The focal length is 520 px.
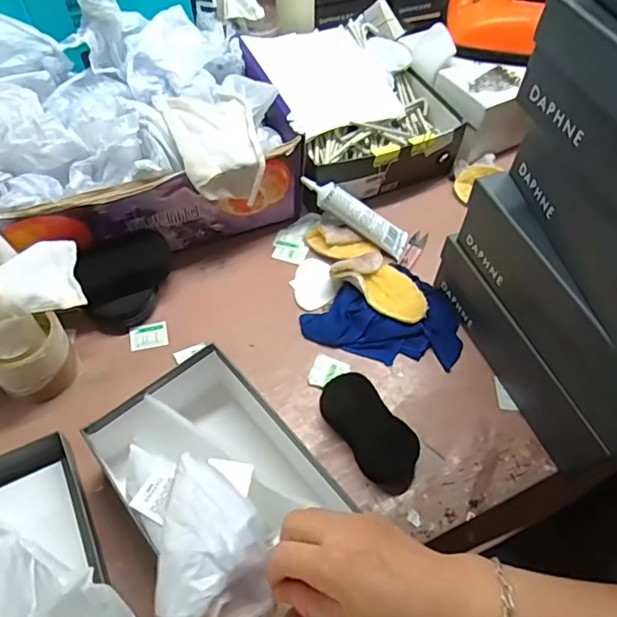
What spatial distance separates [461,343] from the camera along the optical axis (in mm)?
662

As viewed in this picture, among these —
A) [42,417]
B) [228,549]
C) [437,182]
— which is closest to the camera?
[228,549]

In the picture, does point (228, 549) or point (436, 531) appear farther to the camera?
point (436, 531)

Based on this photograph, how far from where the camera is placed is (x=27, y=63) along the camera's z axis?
2.253 ft

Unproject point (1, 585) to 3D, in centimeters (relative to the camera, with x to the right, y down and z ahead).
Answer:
(-23.8, 21.4, 40.5)

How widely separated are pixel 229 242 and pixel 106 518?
38.7cm

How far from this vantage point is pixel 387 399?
0.62 metres

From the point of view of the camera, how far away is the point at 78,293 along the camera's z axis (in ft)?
1.93

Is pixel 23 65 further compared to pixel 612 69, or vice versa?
pixel 23 65

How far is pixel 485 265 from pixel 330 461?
0.28 meters

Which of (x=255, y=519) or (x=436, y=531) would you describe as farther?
(x=436, y=531)

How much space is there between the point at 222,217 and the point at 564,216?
42.4 cm

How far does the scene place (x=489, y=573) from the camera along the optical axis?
0.33 m

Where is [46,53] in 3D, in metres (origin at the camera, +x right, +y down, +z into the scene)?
(-0.350, -0.339, 0.697)

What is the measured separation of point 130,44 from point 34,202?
26.4cm

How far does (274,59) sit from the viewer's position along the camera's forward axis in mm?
855

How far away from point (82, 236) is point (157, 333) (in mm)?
144

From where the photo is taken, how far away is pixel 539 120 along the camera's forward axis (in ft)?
1.48

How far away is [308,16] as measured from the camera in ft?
2.94

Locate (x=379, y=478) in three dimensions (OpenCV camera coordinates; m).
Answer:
(0.076, 0.182, 0.558)

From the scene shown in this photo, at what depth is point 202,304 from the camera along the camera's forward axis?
0.68 metres

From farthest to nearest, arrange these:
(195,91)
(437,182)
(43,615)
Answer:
(437,182), (195,91), (43,615)

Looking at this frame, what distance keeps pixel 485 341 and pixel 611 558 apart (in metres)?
0.39
